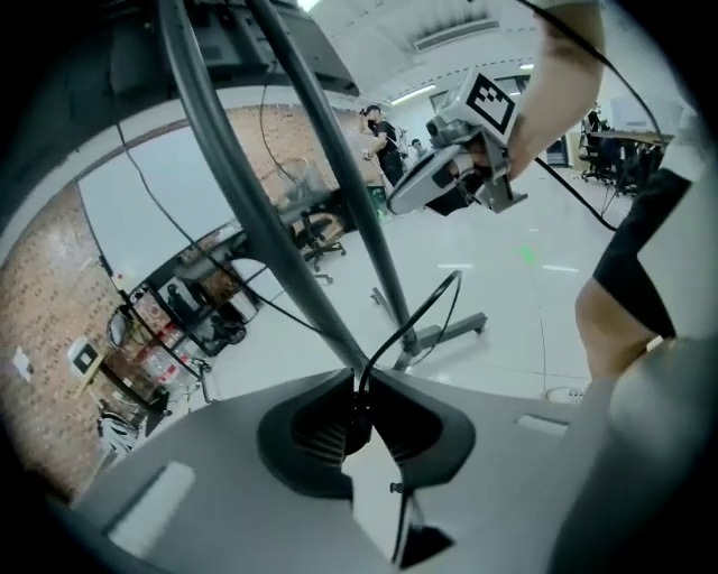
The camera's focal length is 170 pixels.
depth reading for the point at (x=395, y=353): 0.72 m.
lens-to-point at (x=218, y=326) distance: 1.16 m.
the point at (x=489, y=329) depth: 0.57 m.
